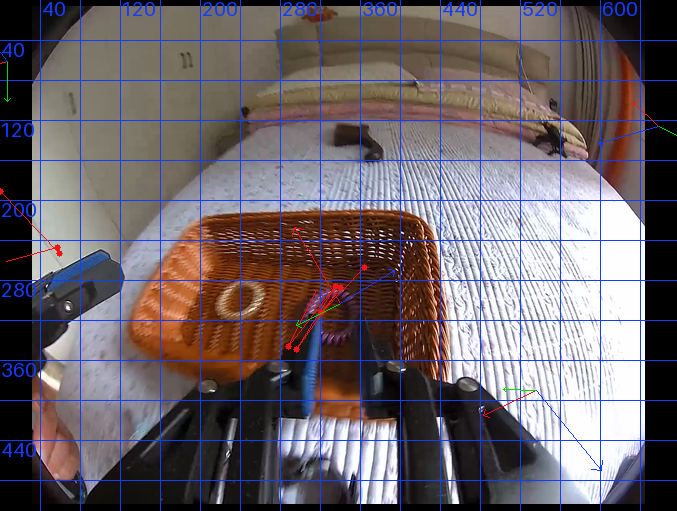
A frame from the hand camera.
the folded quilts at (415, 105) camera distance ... 30.8 inches
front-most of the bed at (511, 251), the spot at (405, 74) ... The bed at (511, 251)
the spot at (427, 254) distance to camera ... 7.4 inches
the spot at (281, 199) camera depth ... 16.0 inches
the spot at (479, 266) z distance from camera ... 10.1 inches
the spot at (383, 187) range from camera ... 15.9 inches
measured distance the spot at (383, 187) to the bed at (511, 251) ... 9.5 inches
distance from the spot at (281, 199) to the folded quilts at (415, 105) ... 29.6 inches
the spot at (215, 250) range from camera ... 11.2 inches
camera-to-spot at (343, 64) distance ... 43.4 inches
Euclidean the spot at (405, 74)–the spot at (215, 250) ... 40.5 inches
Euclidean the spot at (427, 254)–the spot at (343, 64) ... 58.6 inches
